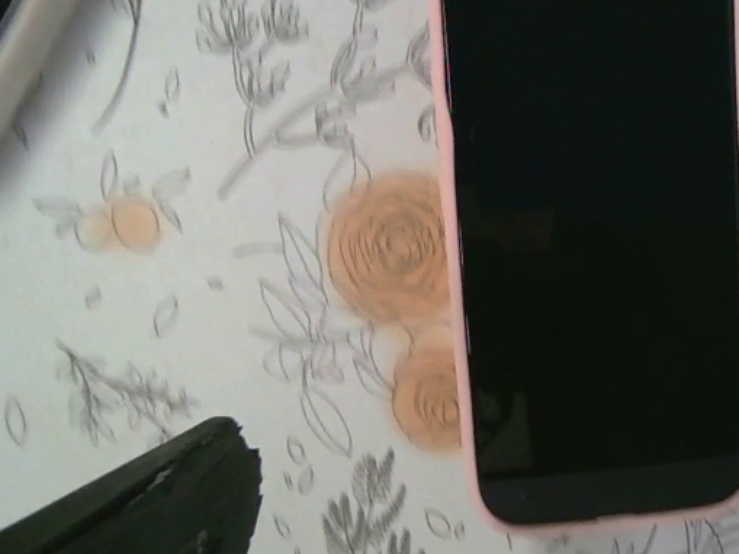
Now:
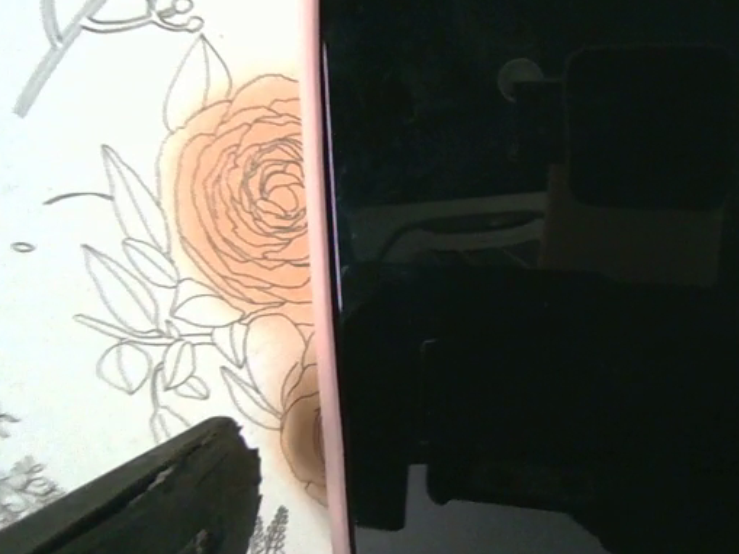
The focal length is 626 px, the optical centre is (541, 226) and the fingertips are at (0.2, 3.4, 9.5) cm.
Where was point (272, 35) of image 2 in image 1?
[398, 151]
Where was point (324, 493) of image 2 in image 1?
[420, 439]
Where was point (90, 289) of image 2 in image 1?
[262, 310]
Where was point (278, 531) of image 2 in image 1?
[386, 468]
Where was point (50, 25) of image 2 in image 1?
[248, 142]
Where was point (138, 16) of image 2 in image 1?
[310, 139]
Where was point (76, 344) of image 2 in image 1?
[247, 347]
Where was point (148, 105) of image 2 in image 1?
[312, 192]
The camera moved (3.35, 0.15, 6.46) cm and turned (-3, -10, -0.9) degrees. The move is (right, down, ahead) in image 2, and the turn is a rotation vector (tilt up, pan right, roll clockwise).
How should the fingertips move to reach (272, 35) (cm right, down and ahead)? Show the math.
Match in image 1: (398, 151)
Lens distortion: small
Without the rotation = (398, 151) rotated by (3, 10, 0.9) degrees = (510, 118)
Shift in x = 510 - 272 = 238 px
Pixels from centre = 510 - 541 = -31 px
Depth = (focal length * move right - pixels from centre * move ahead) / shift = (626 * 3.35 - (-31) * 6.46) / 238 = (2097.1 - (-200.26)) / 238 = 2297.36 / 238 = 9.7 cm
Right of the camera = (x - centre x) * depth / focal length = (272 - 541) * 9.7 / 626 = -4.2 cm
Down from the camera = (y - centre y) * depth / focal length = (35 - 226) * 9.7 / 626 = -3.0 cm
Offset = (right, down, depth) - fingertips = (-4.2, -3.0, 9.7) - (0.2, 3.4, 9.5) = (-4.4, -6.4, 0.2) cm
Would closing now pinch that exact spot? no
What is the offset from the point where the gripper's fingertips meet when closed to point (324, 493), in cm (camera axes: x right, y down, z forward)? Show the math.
Match in image 1: (420, 439)
Lens distortion: small
Without the rotation = (420, 439) rotated by (3, 10, 0.9) degrees = (529, 398)
Shift in x = 529 - 324 = 205 px
Pixels from centre = 529 - 541 = -12 px
Depth = (focal length * move right - pixels from centre * move ahead) / shift = (626 * 3.35 - (-12) * 6.46) / 205 = (2097.1 - (-77.52)) / 205 = 2174.62 / 205 = 10.6 cm
Right of the camera = (x - centre x) * depth / focal length = (324 - 541) * 10.6 / 626 = -3.7 cm
Down from the camera = (y - centre y) * depth / focal length = (493 - 226) * 10.6 / 626 = 4.5 cm
Offset = (right, down, depth) - fingertips = (-3.7, 4.5, 10.6) - (0.2, 3.4, 9.5) = (-3.9, 1.1, 1.1) cm
Would closing now pinch that exact spot? maybe
